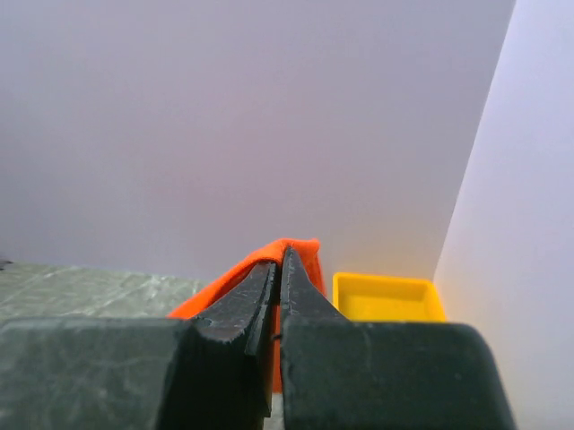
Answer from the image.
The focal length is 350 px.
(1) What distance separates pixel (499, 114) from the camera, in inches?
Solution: Its depth is about 24.3 inches.
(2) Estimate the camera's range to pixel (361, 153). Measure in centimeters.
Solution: It's about 73.8 centimeters away.
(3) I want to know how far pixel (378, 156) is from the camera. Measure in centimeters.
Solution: Around 73.6 centimeters.
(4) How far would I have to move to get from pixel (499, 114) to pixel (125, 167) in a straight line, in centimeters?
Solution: Approximately 78.0 centimeters.
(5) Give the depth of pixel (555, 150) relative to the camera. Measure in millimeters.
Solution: Somewhere near 466 millimeters.
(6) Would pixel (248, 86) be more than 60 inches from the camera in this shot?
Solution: nope
